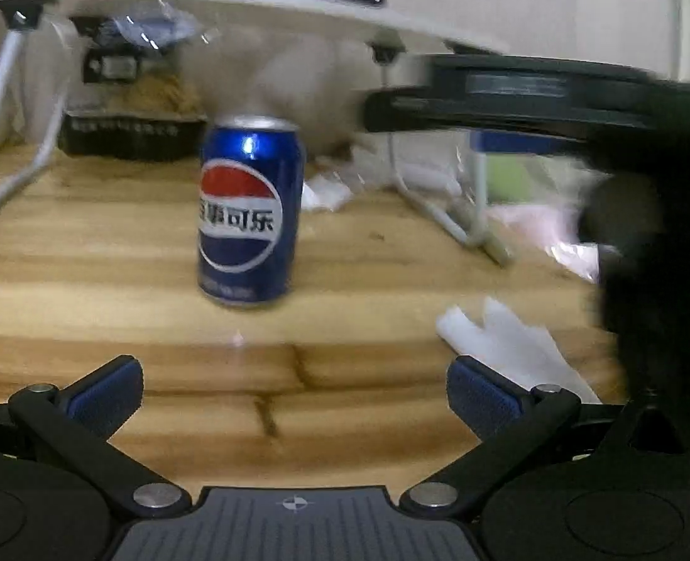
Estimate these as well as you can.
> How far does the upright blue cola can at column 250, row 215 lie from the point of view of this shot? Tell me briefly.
Close to 264 millimetres.
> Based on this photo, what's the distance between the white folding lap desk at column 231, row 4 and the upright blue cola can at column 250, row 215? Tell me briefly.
Just about 175 millimetres.
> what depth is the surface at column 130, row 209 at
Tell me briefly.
About 423 millimetres from the camera.
